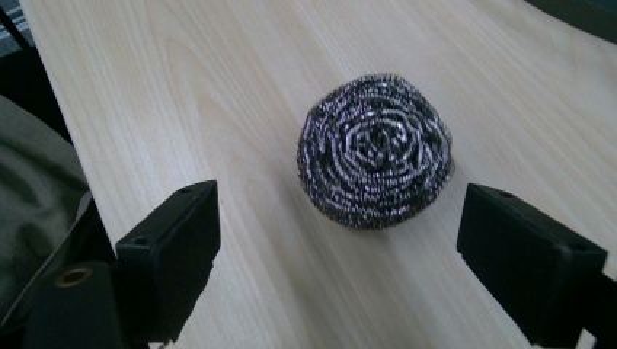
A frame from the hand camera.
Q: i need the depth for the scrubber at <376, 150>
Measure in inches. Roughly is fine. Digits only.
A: 4
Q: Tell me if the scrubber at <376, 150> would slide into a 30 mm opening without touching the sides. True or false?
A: False.
